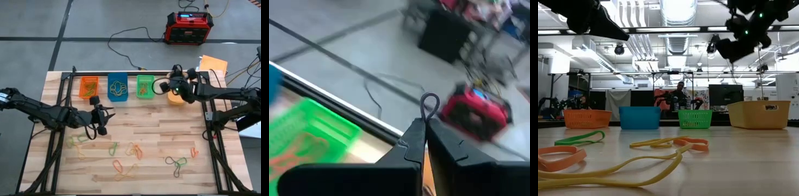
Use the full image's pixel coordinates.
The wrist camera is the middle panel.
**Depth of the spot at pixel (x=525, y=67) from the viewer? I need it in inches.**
125.9 inches, roughly.

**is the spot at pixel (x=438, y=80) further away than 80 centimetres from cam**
yes

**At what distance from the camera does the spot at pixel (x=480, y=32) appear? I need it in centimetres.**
226.2 centimetres from the camera.

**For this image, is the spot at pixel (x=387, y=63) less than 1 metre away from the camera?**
no

